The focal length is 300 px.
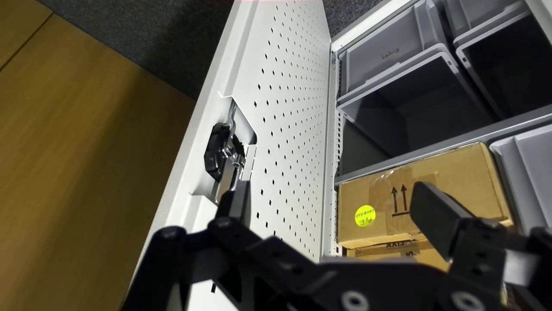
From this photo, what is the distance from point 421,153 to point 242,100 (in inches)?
22.62

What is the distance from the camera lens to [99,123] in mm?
1405

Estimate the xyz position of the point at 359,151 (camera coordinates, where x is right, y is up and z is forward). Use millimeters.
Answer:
(350, 14, 1170)

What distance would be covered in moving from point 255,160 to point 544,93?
4.329 ft

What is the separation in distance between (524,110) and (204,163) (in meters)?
1.384

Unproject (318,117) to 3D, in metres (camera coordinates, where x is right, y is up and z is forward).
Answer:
(0.146, 0.117, 0.918)

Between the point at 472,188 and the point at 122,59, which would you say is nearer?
the point at 472,188

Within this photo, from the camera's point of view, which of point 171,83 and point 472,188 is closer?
point 472,188

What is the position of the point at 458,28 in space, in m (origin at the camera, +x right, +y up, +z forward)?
(0.569, 0.384, 0.898)

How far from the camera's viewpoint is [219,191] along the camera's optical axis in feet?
1.123

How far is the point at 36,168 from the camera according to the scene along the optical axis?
118.1 cm

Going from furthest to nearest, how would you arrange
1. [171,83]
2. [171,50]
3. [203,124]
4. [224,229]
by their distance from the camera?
[171,83] > [171,50] > [203,124] > [224,229]

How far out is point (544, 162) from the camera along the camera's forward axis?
0.588 m

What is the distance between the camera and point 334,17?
1.251m

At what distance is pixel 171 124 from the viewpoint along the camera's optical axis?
166.5cm

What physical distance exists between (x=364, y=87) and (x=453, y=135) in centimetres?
58.4

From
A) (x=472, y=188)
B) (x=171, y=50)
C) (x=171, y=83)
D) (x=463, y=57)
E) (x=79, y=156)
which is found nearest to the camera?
(x=472, y=188)

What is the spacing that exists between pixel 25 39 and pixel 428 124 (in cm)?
191.5

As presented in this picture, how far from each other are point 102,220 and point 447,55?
4.729ft

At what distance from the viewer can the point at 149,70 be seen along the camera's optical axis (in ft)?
5.505

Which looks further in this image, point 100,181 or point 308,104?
point 100,181

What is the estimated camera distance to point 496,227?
10.7 centimetres

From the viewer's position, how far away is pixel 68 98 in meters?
1.351
